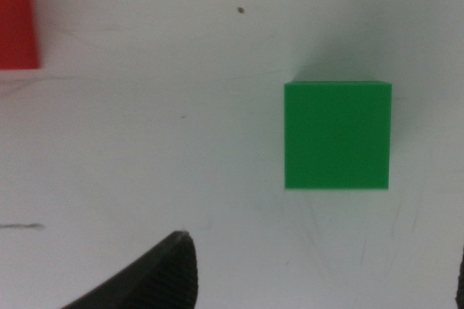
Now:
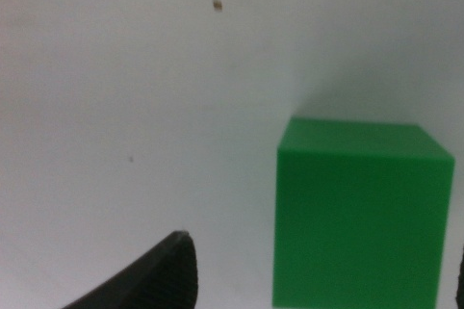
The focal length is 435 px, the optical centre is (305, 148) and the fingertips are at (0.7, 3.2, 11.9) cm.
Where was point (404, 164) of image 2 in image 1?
[362, 90]
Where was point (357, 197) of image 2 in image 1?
[335, 112]
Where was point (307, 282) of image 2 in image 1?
[307, 170]
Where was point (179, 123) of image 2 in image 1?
[216, 90]
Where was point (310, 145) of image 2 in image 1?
[305, 86]
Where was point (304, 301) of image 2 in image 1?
[306, 183]
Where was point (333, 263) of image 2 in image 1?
[323, 155]
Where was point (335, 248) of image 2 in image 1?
[323, 146]
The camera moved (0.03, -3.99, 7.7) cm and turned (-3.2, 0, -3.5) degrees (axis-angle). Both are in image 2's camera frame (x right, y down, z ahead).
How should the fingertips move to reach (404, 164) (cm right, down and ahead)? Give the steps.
Match in image 1: (362, 90)
Lens distortion: small
With the camera's turn undone = (362, 90) rotated by (3.2, 0, 3.5) degrees = (367, 69)
Shift in y = 69 - 164 = -95 px
Pixels from centre = 69 - 148 = -79 px
Depth = (focal length * move down - pixels from centre * move ahead) / shift = (435 * (-3.99) - (-79) * 7.7) / (-95) = (-1735.65 - (-608.3)) / (-95) = -1127.35 / (-95) = 11.9 cm
Right of the camera = (x - centre x) * depth / focal length = (404 - 305) * 11.9 / 435 = 2.7 cm
Down from the camera = (y - centre y) * depth / focal length = (164 - 148) * 11.9 / 435 = 0.4 cm
From the fingertips = (right, down, depth) - fingertips = (2.7, 0.4, 11.9) - (0.7, 3.2, 11.9) = (2.0, -2.8, 0.0) cm
Is that point where the fingertips would close? no
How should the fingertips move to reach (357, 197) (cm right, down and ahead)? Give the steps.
Match in image 1: (335, 112)
Lens distortion: small
With the camera's turn undone = (335, 112) rotated by (3.2, 0, 3.5) degrees = (338, 89)
Shift in y = 89 - 197 = -108 px
Pixels from centre = 89 - 148 = -59 px
Depth = (focal length * move down - pixels from centre * move ahead) / shift = (435 * (-3.99) - (-59) * 7.7) / (-108) = (-1735.65 - (-454.3)) / (-108) = -1281.35 / (-108) = 11.9 cm
Right of the camera = (x - centre x) * depth / focal length = (357 - 305) * 11.9 / 435 = 1.4 cm
Down from the camera = (y - centre y) * depth / focal length = (197 - 148) * 11.9 / 435 = 1.3 cm
From the fingertips = (right, down, depth) - fingertips = (1.4, 1.3, 11.9) - (0.7, 3.2, 11.9) = (0.7, -1.9, 0.0) cm
Is that point where the fingertips would close? maybe
